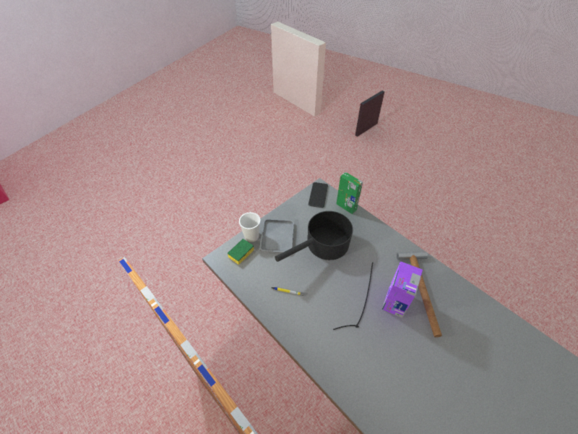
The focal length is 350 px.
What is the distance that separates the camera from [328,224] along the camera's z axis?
142.2cm

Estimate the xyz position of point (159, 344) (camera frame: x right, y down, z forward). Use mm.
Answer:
(-769, 756, 2065)

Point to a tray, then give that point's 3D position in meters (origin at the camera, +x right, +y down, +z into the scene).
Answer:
(277, 236), at (-0.048, 0.077, 1.400)

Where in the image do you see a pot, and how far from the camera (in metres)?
(325, 233), 1.406 metres

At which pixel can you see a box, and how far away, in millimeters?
(402,289), 1065 millimeters

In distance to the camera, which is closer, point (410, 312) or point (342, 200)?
point (410, 312)

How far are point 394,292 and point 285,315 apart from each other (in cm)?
36.9

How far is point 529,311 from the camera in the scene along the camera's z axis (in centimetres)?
219.6

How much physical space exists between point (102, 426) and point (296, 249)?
1.490 metres

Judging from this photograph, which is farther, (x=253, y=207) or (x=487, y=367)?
(x=253, y=207)

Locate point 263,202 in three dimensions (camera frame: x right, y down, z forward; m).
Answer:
(-0.206, -0.113, 2.800)

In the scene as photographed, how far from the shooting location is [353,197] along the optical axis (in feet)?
4.618

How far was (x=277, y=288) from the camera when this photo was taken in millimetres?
1242

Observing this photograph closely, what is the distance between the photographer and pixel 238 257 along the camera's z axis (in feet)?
4.272

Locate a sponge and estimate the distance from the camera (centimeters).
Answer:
(240, 251), 132.1 centimeters

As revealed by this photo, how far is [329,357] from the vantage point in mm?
1095

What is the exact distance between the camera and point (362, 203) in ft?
9.161

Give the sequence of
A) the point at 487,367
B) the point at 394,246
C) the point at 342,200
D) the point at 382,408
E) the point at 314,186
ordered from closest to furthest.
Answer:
the point at 382,408, the point at 487,367, the point at 394,246, the point at 342,200, the point at 314,186

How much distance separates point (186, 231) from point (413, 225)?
1714mm

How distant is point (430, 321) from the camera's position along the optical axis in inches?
45.43

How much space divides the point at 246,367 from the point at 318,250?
3.459ft
